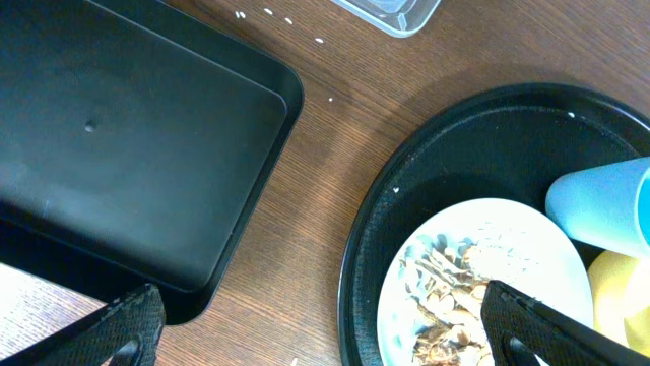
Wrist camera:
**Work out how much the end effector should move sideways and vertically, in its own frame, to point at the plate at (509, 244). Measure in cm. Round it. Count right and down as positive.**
(+16, +10)

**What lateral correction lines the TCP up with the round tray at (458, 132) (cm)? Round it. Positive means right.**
+11

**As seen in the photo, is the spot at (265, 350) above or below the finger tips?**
below

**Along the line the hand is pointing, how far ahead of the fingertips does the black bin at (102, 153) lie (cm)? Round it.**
15

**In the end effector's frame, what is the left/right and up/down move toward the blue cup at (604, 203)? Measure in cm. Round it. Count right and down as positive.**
(+20, +4)

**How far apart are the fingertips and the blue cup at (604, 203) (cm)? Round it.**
24

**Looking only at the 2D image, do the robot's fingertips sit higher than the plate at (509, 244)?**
no

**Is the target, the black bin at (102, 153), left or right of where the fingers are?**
left

